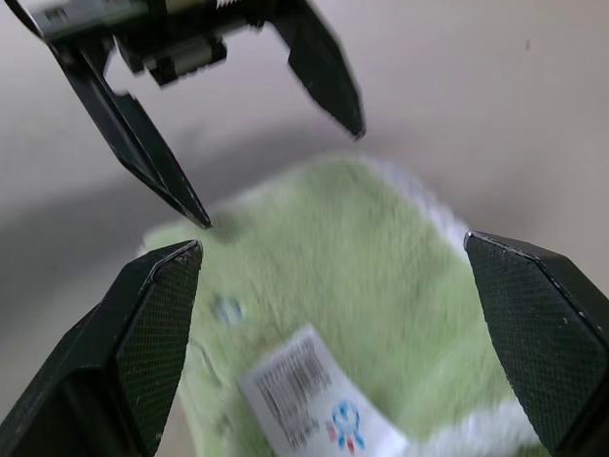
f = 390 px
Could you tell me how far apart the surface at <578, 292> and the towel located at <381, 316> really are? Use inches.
3.9 inches
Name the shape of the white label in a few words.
Rectangular
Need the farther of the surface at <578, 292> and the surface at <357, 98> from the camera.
the surface at <357, 98>
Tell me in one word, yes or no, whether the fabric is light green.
Yes
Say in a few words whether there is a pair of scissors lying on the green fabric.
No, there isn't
